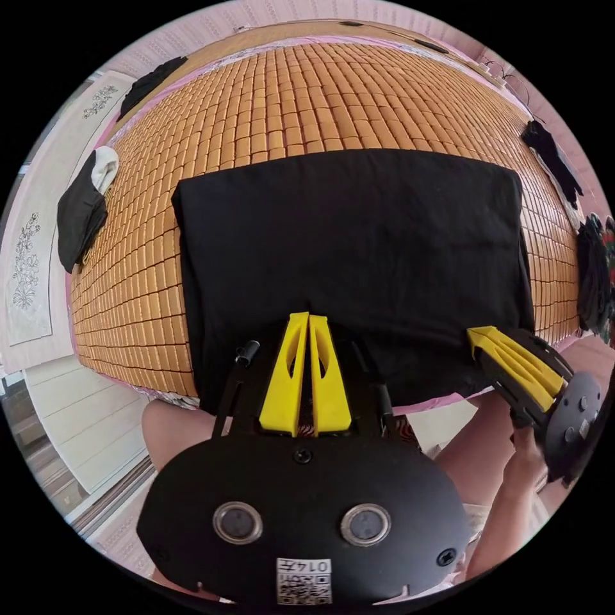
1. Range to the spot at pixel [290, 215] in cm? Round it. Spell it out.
Eighteen centimetres
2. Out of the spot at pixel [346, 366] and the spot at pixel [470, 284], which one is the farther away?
The spot at pixel [470, 284]
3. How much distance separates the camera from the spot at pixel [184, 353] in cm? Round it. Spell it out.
Twenty-one centimetres
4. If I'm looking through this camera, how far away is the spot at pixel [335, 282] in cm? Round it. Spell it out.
Eighteen centimetres
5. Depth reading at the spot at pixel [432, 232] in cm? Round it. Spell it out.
Sixteen centimetres
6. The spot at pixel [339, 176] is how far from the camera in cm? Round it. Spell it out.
Sixteen centimetres
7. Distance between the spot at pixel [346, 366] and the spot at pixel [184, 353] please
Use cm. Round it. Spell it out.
Twenty-three centimetres
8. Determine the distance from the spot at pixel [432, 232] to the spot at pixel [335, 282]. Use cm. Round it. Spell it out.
Twelve centimetres
